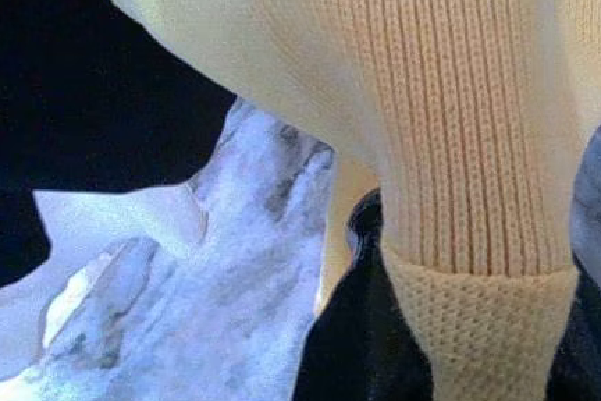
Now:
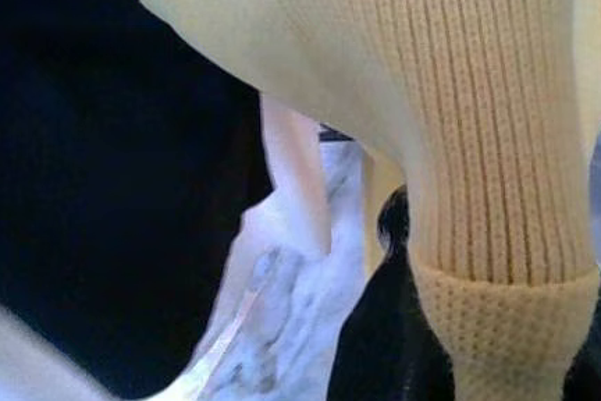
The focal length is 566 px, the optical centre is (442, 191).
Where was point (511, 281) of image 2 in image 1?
moved
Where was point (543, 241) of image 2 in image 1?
moved
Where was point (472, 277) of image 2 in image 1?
moved
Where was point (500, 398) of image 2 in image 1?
moved
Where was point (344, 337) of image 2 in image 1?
on the gripper
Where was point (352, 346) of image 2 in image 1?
on the gripper
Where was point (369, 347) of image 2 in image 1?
on the gripper
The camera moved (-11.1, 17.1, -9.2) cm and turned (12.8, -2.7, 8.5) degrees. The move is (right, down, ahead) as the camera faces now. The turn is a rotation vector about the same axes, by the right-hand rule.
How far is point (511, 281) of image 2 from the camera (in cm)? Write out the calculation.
In image 1: it moved, so can't triangulate
Depth by eye ≈ 5.6 cm
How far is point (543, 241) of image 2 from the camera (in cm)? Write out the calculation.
In image 1: it moved, so can't triangulate
Depth by eye ≈ 5.8 cm
